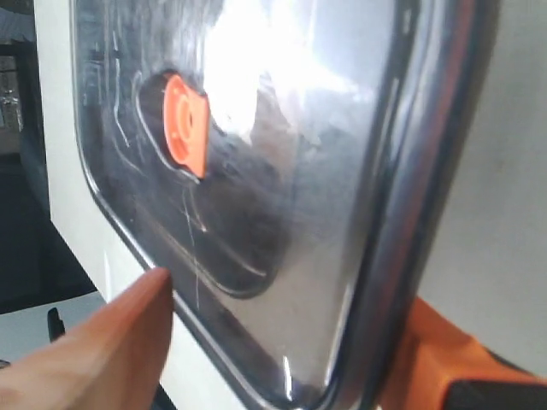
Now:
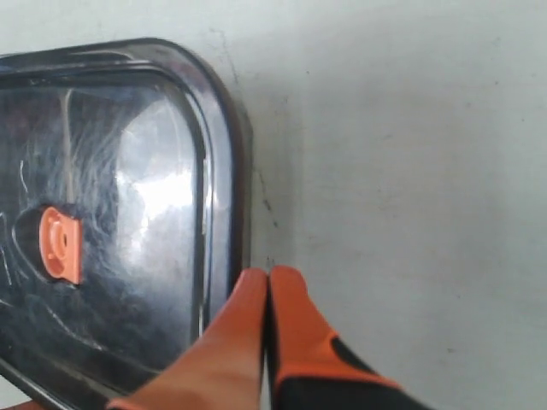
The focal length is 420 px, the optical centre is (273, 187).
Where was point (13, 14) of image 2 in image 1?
out of view
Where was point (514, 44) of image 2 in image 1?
out of view
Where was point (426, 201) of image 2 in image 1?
out of view
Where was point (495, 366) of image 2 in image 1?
out of view
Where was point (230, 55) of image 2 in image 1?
out of view
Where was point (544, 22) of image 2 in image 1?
out of view
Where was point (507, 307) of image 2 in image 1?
out of view
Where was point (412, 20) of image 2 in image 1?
out of view
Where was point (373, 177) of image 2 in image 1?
out of view
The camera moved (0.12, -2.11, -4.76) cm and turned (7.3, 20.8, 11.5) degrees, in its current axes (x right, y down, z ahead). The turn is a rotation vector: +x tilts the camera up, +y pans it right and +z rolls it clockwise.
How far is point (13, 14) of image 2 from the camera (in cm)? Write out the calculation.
Match in image 1: out of view, so can't triangulate
Depth ≈ 30.6 cm
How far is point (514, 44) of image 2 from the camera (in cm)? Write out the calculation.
Match in image 1: out of view, so can't triangulate
Depth ≈ 14.2 cm
